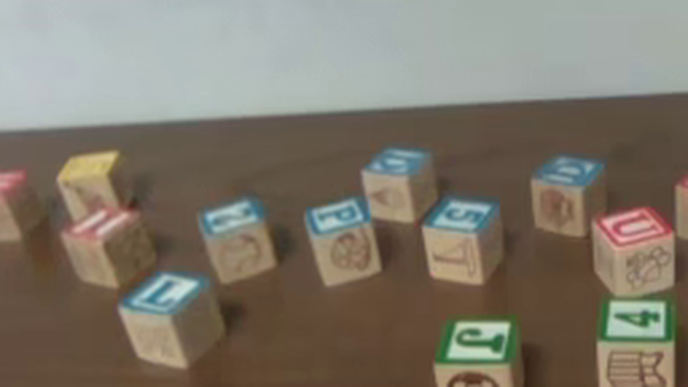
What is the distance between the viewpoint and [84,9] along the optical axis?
673 millimetres

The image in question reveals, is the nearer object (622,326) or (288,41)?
(622,326)

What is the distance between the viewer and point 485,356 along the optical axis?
332 millimetres

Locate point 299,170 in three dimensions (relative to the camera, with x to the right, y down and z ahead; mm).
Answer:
(-25, -14, 581)

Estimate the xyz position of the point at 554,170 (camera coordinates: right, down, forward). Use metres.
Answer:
(0.111, -0.012, 0.450)

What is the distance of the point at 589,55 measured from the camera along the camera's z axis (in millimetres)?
593

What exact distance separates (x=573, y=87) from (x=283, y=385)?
328 mm

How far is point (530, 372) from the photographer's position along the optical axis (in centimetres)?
36.3

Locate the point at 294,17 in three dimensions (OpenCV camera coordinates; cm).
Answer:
(-3.1, -12.2, 63.5)

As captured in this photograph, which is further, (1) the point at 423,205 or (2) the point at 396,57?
(2) the point at 396,57

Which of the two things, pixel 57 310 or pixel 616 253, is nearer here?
pixel 616 253

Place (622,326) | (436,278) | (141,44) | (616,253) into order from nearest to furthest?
1. (622,326)
2. (616,253)
3. (436,278)
4. (141,44)

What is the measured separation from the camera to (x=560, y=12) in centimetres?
58.4

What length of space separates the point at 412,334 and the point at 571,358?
77 mm

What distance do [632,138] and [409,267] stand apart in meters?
0.185

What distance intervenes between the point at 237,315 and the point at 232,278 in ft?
0.099

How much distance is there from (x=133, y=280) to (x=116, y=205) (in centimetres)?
8.0

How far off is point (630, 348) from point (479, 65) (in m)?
0.332

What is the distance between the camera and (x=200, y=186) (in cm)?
58.8

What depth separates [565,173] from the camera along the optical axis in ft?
1.457

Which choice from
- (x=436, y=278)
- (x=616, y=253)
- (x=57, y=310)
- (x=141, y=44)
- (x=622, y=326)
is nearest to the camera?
(x=622, y=326)

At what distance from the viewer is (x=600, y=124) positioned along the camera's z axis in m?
0.564

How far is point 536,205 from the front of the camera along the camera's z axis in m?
0.455
